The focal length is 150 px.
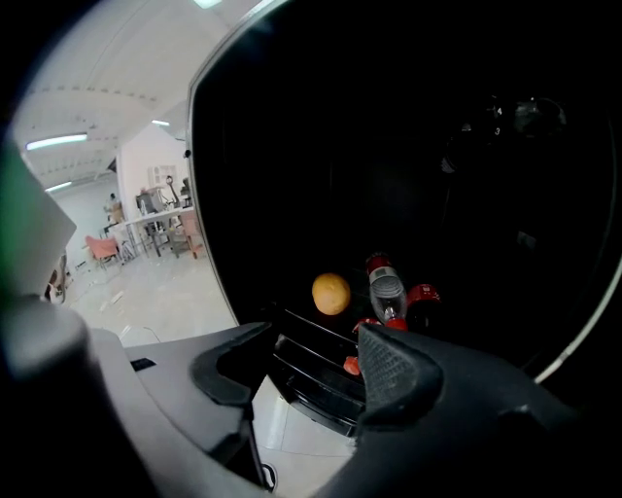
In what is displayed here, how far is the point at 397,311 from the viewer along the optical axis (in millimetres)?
214

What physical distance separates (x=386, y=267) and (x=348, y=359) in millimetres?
188

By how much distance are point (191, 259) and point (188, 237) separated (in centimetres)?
35.8

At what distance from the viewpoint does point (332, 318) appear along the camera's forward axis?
25.7 cm

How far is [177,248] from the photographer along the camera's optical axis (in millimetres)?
2268

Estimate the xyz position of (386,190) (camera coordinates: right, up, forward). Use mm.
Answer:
(170, 139, 310)

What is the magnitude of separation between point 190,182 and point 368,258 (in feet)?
1.250

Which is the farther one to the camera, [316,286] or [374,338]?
[316,286]

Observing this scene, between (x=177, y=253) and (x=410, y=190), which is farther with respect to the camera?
(x=177, y=253)

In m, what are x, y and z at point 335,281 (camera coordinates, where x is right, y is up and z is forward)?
(0.038, -0.055, 0.248)

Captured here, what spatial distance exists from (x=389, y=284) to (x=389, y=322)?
0.284 ft

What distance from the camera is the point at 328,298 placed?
0.235 m

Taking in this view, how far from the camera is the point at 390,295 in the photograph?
0.251 m

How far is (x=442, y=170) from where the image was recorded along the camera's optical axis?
22.8cm

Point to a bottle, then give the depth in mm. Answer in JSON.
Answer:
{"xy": [388, 286], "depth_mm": 258}

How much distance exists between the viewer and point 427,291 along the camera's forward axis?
0.212m

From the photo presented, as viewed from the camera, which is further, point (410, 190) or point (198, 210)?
point (410, 190)

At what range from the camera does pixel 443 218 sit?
0.255 meters
